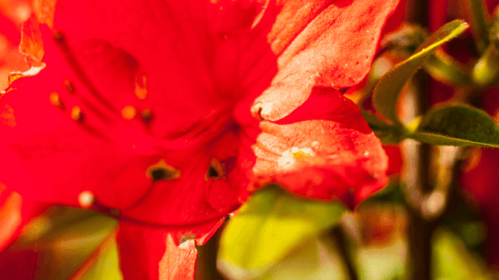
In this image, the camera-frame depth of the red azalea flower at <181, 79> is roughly 134 mm.
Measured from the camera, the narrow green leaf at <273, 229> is 148 mm away.
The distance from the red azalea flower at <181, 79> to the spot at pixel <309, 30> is 18 mm.
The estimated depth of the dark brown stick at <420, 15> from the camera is 135 mm.
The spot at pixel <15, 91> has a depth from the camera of 128 mm.
